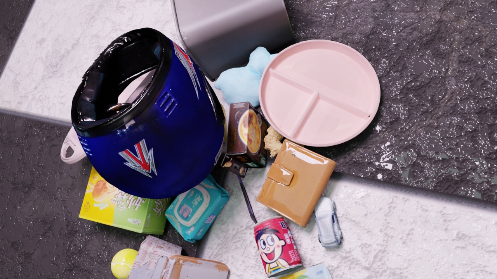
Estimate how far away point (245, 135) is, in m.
0.680
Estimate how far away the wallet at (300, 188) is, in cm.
65.6
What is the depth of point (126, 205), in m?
0.776
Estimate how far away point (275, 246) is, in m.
0.610
